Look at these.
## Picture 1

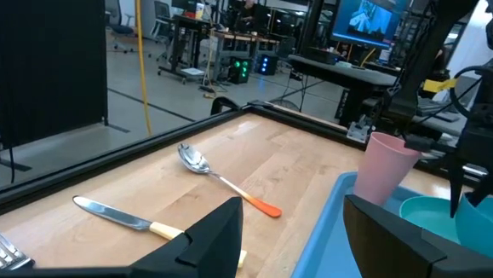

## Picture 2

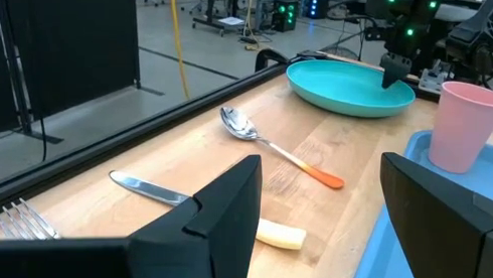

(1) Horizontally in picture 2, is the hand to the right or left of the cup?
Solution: Left.
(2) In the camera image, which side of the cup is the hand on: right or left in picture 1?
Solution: Left.
